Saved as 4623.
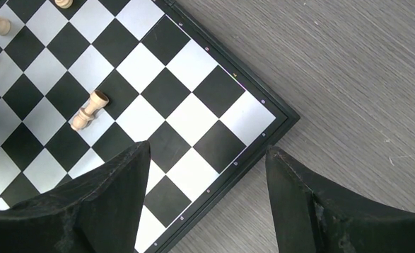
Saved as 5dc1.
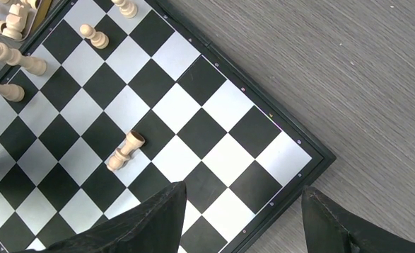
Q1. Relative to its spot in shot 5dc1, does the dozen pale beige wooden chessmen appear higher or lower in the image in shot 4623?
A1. higher

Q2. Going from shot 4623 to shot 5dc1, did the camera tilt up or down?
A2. up

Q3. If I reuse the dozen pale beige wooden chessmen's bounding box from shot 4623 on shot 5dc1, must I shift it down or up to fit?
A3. down

